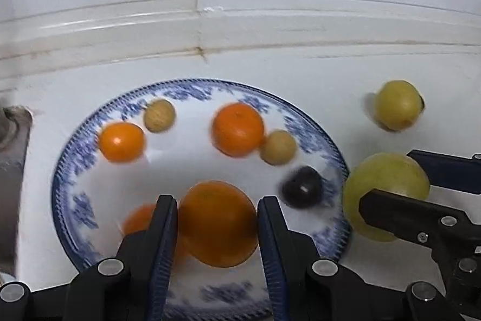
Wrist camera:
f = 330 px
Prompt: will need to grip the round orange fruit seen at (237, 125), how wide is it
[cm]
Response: The round orange fruit seen at (237, 125): about 4.0 cm.

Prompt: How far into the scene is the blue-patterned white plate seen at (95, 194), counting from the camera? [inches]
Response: The depth is 8.6 in.

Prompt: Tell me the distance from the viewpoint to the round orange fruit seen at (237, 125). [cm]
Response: Looks like 24.5 cm.

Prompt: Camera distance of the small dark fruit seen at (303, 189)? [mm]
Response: I'd say 216 mm.

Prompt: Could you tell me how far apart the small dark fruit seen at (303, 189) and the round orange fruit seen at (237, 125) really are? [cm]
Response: About 6.7 cm.

